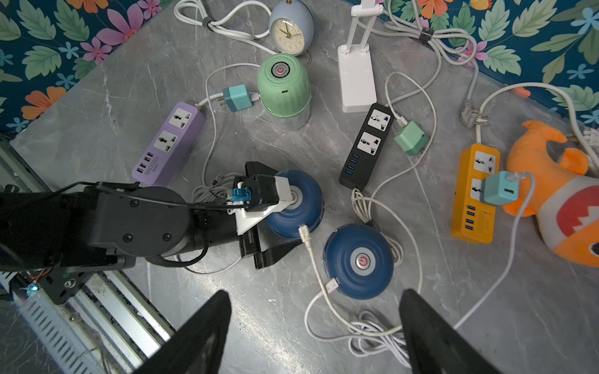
Along the viewing direction, how far away is the point at (182, 90)? A rough figure will do. Don't use digits.
Answer: forty-six centimetres
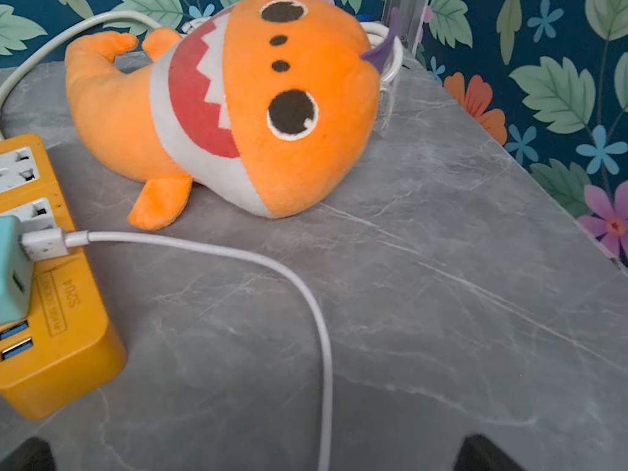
Along the viewing direction, how far away is the point at (204, 171)? A rough figure will do. Don't use digits.
Answer: twenty centimetres
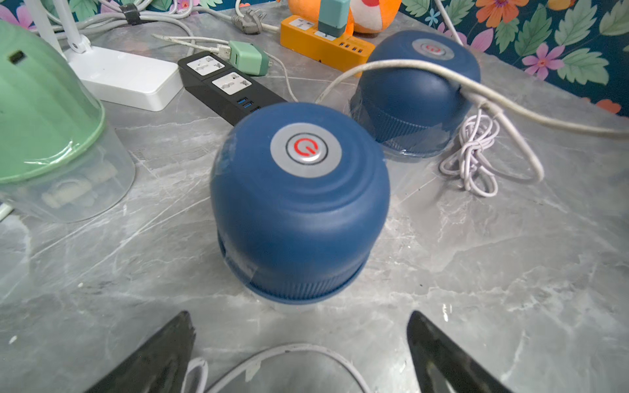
Along the viewing direction, how far away is the point at (88, 325)? A rough figure will do. Don't use digits.
Answer: fifteen centimetres
